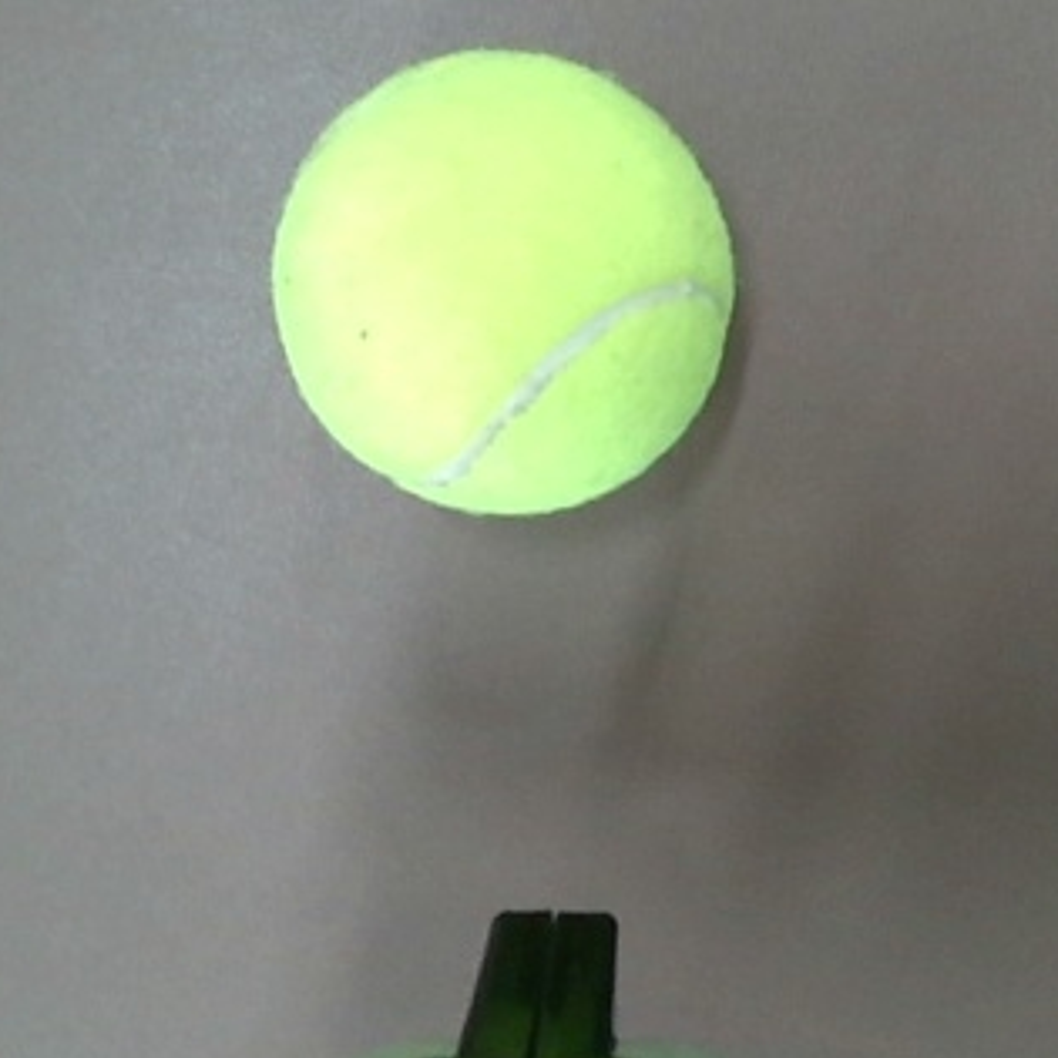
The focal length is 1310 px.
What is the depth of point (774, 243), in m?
0.22
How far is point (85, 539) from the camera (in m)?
0.22
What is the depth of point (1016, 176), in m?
0.22
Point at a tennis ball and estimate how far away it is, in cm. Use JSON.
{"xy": [505, 253], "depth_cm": 16.2}
